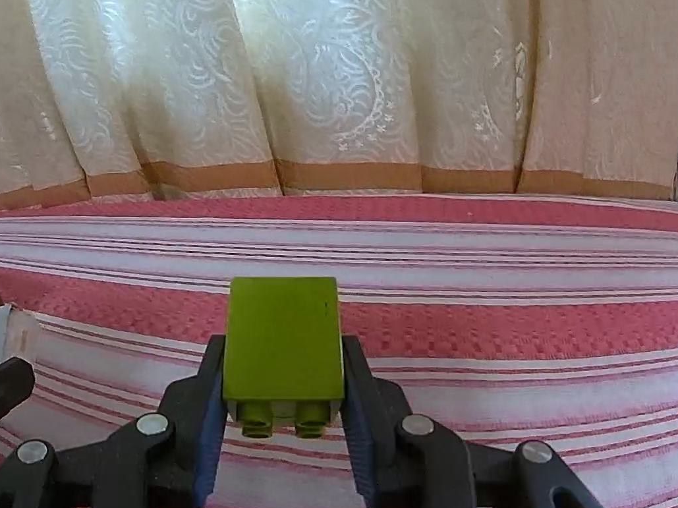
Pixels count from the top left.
Does the green toy brick measure wider than 2 centimeters across? Return a boolean.
=> true
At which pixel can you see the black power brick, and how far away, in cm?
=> This image doesn't seem to have a black power brick in it.
